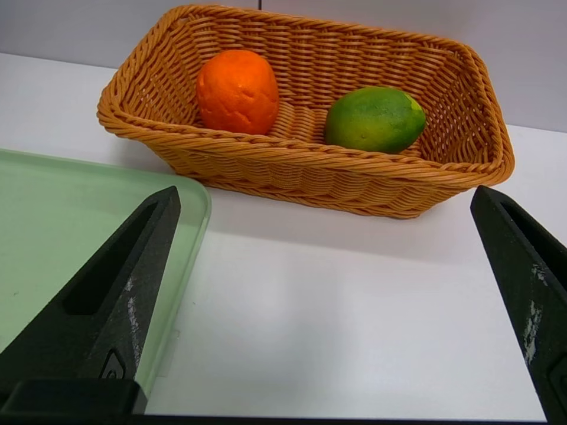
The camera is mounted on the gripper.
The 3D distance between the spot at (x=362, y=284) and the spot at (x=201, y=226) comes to 14 cm.
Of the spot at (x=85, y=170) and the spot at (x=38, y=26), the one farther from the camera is the spot at (x=38, y=26).
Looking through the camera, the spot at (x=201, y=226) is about 32 cm away.
